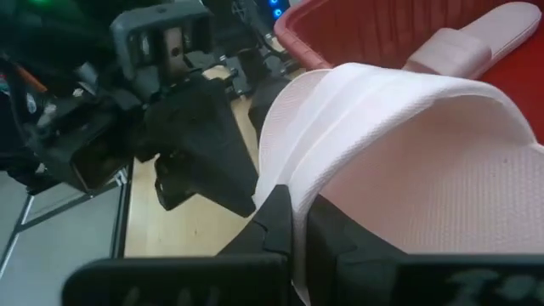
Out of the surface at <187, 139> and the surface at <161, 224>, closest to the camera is the surface at <187, 139>.
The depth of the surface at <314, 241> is 0.078 m.
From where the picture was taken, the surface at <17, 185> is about 2.451 m away.
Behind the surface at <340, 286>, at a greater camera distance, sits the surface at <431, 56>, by 0.373 m.
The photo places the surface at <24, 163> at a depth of 0.606 m.
